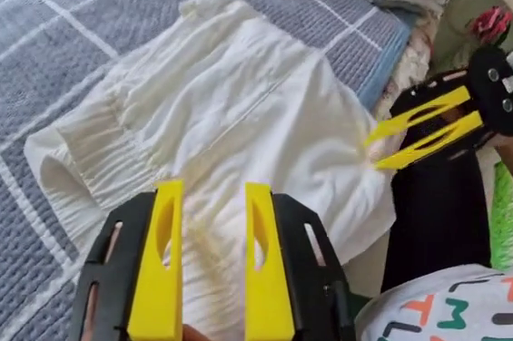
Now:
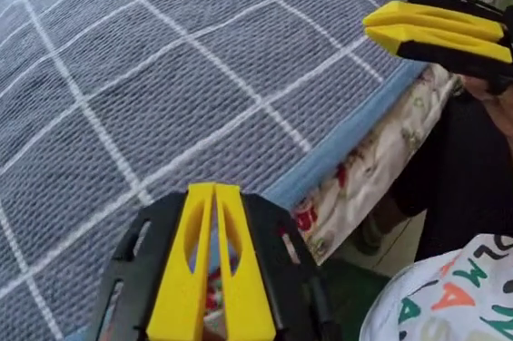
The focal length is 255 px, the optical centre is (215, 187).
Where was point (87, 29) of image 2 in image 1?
[3, 55]
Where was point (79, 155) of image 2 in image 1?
out of view
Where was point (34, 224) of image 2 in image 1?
out of view
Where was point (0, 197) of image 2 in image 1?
out of view
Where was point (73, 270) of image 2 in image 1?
out of view
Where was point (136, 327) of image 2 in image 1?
on the gripper
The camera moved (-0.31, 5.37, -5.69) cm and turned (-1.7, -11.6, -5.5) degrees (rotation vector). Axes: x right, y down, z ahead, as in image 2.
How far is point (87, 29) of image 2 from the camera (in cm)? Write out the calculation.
In image 1: (3, 55)
Lens distortion: too large to triangulate
Estimated depth: about 35.3 cm
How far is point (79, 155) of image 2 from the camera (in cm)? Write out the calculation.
In image 1: out of view, so can't triangulate
Estimated depth: about 28.3 cm
